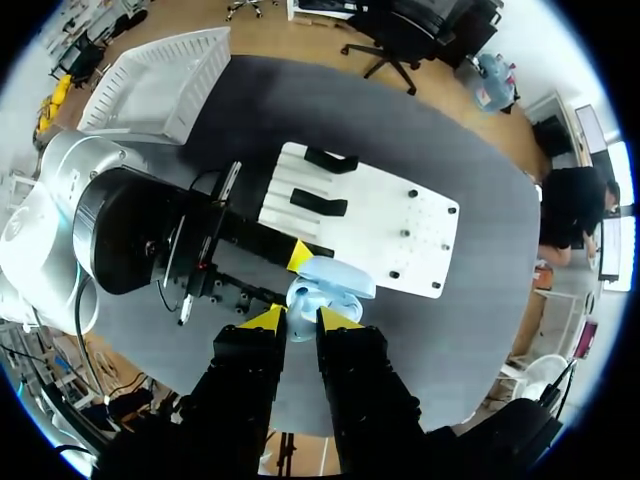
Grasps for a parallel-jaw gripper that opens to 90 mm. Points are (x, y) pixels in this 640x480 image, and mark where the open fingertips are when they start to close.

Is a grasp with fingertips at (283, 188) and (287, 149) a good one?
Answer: No

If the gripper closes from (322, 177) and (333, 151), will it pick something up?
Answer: Yes

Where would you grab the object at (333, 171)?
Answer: [[296, 161], [360, 166]]

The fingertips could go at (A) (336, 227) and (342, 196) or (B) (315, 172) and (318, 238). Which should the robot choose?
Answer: A

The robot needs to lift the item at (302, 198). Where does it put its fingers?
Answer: [[285, 195], [347, 215]]

